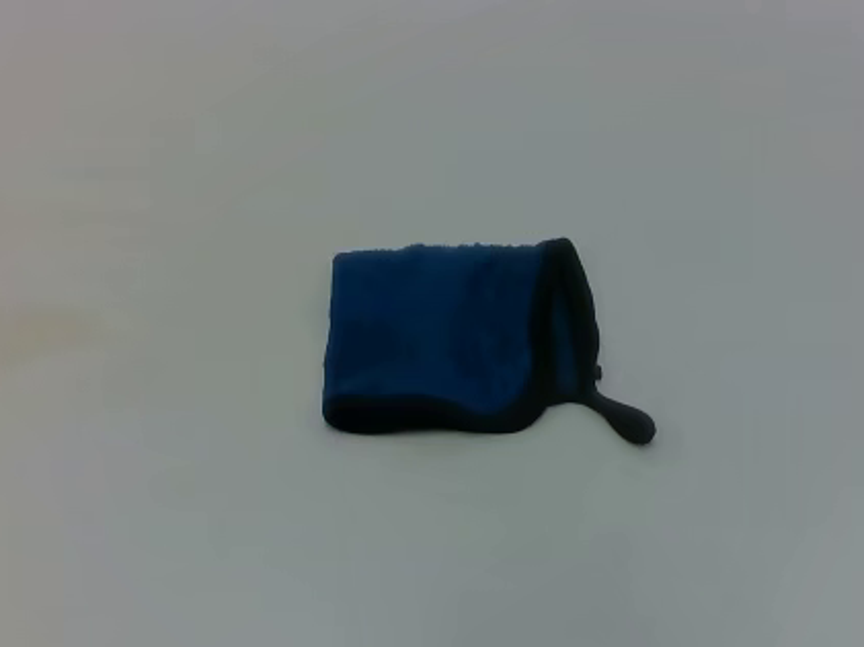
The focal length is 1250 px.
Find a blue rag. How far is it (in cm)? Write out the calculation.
Pixel: (450, 337)
Edge pixels: (332, 330), (598, 341)
Size in pixels = sqrt((598 - 332)**2 + (341 - 330)**2) = 266 px
Actual size ~ 12.4 cm
Distance from the camera = focal length * actual size / size in pixels = 1250 * 12.4 / 266 = 58.3 cm
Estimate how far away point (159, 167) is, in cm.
66.4
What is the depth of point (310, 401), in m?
0.58
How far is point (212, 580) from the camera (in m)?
0.52
